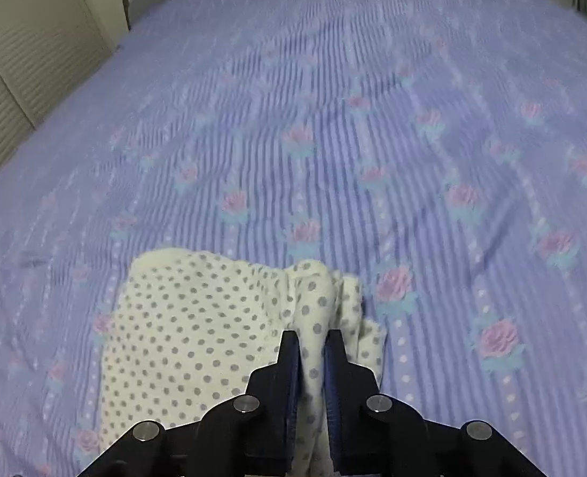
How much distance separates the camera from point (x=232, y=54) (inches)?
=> about 17.1 in
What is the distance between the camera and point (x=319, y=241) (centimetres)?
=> about 19.5 cm
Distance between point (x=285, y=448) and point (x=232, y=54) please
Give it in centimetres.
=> about 50.1 cm
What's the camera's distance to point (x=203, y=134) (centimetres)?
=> about 30.1 cm
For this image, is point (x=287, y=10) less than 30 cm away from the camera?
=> no
